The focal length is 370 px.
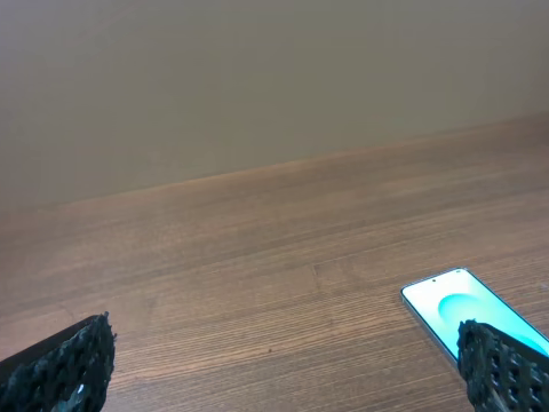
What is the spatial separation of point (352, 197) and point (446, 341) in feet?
0.816

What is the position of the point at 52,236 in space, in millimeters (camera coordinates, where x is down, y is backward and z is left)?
(42, -529, 308)

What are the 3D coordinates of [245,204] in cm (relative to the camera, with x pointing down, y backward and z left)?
(-0.2, -52.5, 4.0)

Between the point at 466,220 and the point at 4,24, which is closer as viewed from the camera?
the point at 466,220

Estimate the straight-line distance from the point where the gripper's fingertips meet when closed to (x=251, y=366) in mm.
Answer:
220

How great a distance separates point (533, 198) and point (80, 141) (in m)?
0.623

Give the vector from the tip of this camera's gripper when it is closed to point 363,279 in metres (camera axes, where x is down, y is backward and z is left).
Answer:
(0.038, -0.262, -0.082)

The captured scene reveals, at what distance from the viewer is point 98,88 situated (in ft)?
1.754

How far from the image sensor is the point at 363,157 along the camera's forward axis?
59.7cm

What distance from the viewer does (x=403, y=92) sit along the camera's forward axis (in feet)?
1.938

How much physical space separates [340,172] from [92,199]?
0.399 m

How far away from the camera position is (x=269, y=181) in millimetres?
575

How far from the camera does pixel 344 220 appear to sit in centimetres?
45.2

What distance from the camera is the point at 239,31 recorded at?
51.9 cm

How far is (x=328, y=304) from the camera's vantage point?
0.336 m

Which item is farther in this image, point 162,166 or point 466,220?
point 162,166

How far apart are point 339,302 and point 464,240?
0.518ft

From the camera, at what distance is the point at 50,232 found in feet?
1.769

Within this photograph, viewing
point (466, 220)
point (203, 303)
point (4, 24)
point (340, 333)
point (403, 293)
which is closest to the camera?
point (340, 333)

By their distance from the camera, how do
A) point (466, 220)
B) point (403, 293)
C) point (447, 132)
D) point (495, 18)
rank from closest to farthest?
1. point (403, 293)
2. point (466, 220)
3. point (495, 18)
4. point (447, 132)

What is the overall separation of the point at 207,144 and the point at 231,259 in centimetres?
24.1

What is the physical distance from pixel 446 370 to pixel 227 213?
1.086 feet

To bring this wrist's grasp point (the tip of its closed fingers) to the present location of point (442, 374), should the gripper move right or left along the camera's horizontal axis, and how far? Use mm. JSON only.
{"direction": "right", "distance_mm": 116}

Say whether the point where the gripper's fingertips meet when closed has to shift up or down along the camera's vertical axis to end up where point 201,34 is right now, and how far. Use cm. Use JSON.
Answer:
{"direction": "up", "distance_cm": 27.0}

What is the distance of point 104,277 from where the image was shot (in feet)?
1.402

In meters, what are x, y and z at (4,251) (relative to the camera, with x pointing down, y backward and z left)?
(0.061, -0.515, 0.363)

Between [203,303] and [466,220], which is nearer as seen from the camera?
[203,303]
